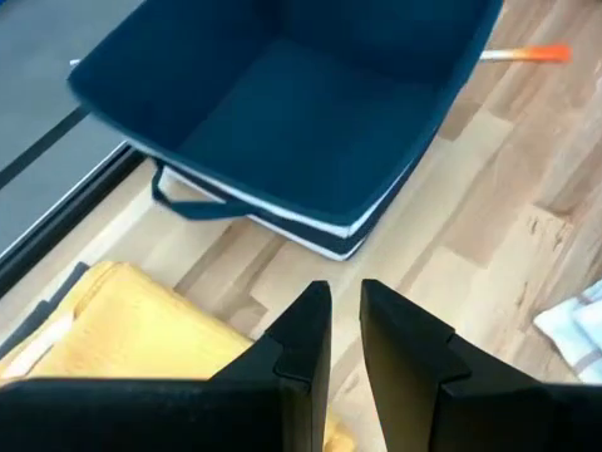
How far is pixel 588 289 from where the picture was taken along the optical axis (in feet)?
1.101

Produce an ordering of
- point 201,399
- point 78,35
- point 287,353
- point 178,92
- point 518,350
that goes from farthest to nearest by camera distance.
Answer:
point 78,35 → point 178,92 → point 518,350 → point 287,353 → point 201,399

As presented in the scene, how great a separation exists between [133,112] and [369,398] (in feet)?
1.102

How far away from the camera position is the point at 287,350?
6.6cm

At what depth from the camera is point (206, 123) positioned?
1.541 ft

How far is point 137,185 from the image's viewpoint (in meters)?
0.447

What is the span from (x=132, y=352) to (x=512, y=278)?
1.054 ft

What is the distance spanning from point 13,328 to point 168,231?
0.172m

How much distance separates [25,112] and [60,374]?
1832mm

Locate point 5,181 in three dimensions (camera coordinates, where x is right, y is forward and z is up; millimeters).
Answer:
(-1173, 1584, 177)

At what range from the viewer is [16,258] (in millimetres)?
399

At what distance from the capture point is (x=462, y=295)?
34.9cm

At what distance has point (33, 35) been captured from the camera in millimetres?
1961

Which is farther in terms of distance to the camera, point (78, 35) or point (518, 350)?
point (78, 35)

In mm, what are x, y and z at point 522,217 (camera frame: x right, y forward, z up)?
(204, 376, 7)

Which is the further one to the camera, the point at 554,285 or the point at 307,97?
the point at 307,97

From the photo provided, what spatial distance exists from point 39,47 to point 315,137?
2082mm

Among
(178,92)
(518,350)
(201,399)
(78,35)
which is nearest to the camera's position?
(201,399)

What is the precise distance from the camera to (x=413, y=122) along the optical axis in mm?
432

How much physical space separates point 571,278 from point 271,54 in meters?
0.400

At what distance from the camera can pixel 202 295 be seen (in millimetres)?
376

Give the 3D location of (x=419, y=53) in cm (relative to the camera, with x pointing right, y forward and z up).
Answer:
(12.3, 42.5, 18.0)

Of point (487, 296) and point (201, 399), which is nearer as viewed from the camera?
point (201, 399)
